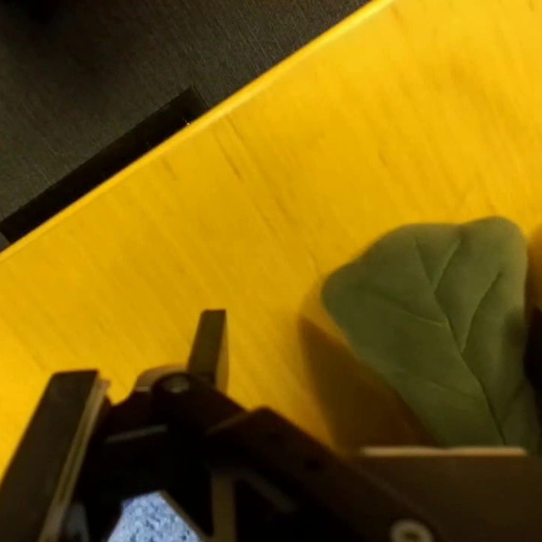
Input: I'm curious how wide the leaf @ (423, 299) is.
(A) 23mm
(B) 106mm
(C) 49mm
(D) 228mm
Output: (C) 49mm
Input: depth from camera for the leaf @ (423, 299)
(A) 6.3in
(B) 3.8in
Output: (A) 6.3in
